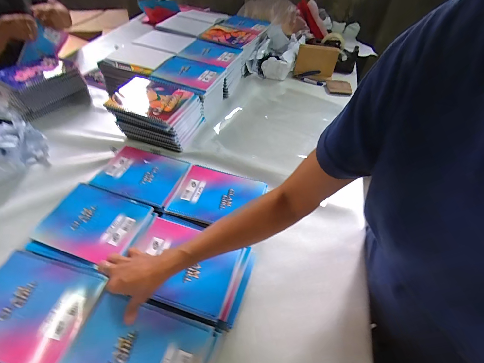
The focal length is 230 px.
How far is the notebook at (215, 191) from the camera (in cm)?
54.1
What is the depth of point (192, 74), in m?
0.734
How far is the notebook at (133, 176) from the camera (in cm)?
57.7
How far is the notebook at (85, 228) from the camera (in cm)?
48.8
